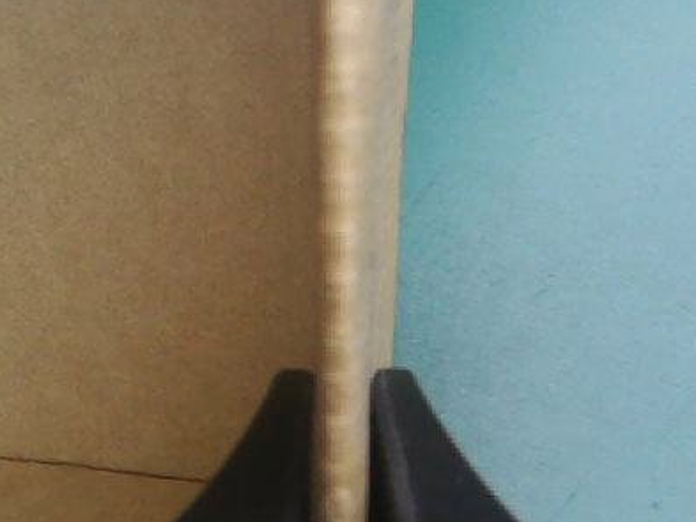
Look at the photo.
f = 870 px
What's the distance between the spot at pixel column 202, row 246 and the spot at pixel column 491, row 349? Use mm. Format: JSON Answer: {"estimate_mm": 288}
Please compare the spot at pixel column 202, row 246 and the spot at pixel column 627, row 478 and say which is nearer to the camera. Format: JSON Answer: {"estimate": "spot at pixel column 202, row 246"}
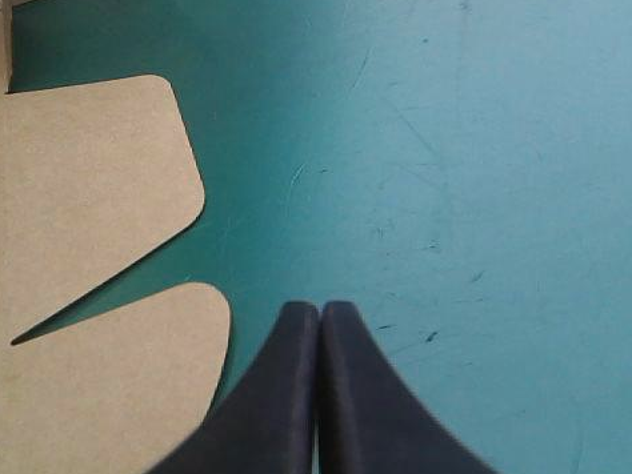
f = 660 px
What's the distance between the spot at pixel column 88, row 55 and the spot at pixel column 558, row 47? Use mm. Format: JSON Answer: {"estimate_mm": 283}
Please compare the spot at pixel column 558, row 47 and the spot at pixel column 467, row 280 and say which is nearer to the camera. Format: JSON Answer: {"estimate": "spot at pixel column 467, row 280"}
